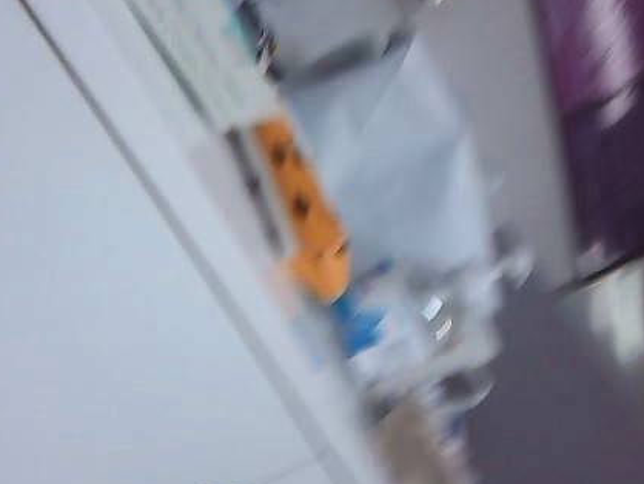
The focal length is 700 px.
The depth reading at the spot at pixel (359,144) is 0.641 metres.
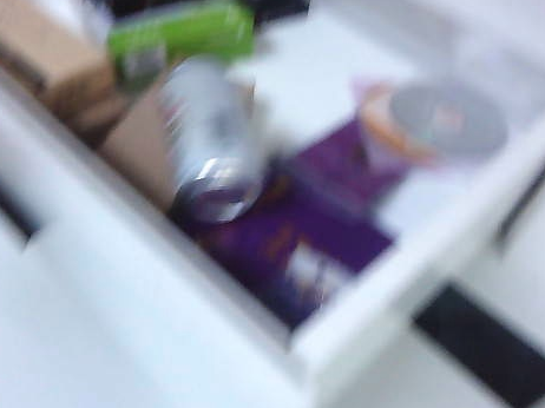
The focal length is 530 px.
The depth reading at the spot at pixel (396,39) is 0.611 metres.
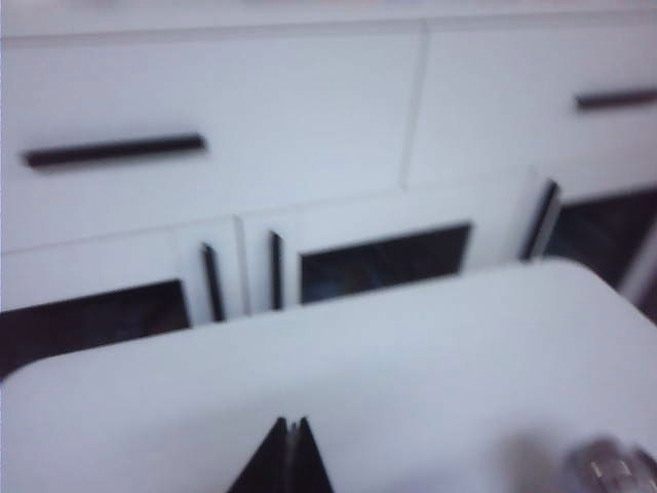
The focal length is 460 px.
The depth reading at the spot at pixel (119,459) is 0.411 metres.
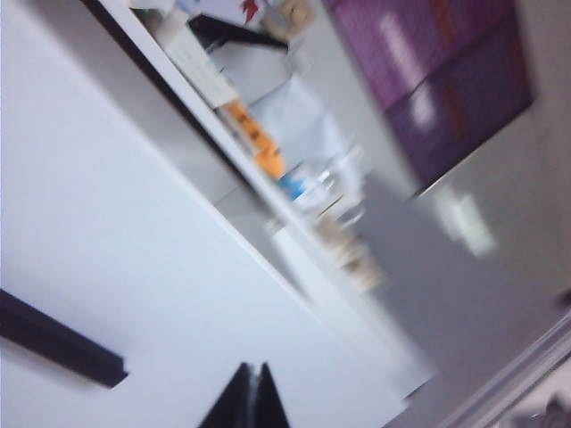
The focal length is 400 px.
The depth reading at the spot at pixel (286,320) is 0.242 metres.
